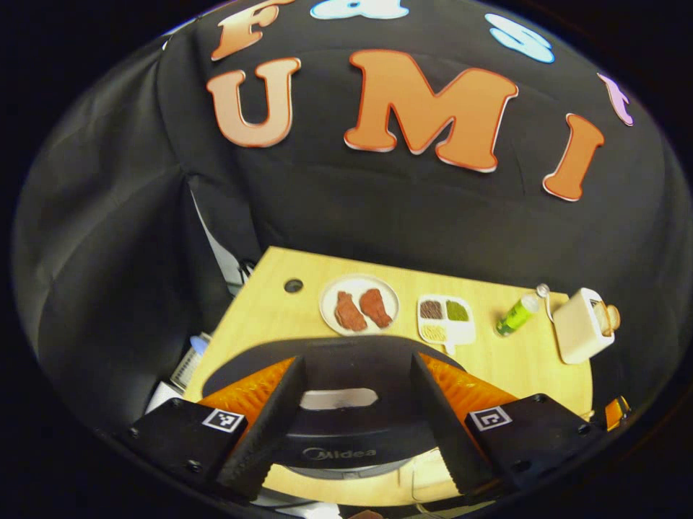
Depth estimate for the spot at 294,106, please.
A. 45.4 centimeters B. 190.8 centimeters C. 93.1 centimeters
A. 45.4 centimeters
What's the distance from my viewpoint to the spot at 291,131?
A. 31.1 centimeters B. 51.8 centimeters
B. 51.8 centimeters
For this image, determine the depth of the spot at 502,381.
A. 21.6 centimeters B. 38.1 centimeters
B. 38.1 centimeters
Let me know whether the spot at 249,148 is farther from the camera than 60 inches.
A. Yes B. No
B. No
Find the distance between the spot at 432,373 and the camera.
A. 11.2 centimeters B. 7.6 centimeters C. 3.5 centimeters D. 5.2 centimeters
A. 11.2 centimeters
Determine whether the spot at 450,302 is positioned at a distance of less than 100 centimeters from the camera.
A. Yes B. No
A. Yes
